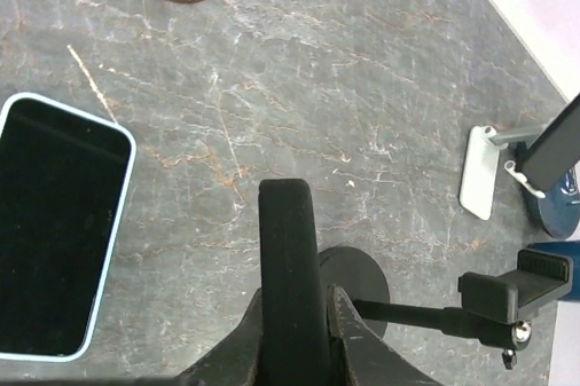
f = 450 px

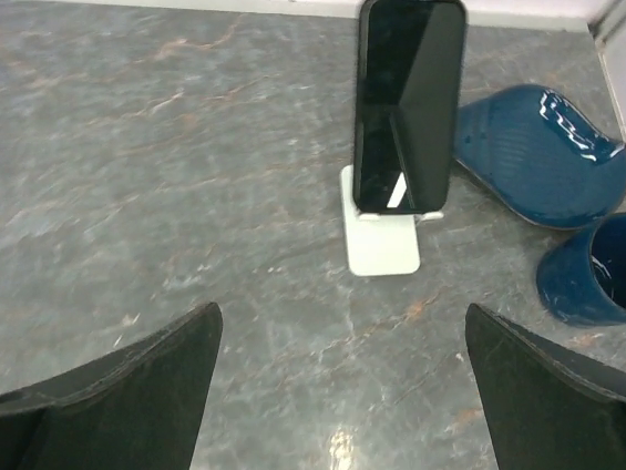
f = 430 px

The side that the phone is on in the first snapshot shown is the left.
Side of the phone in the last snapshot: right.
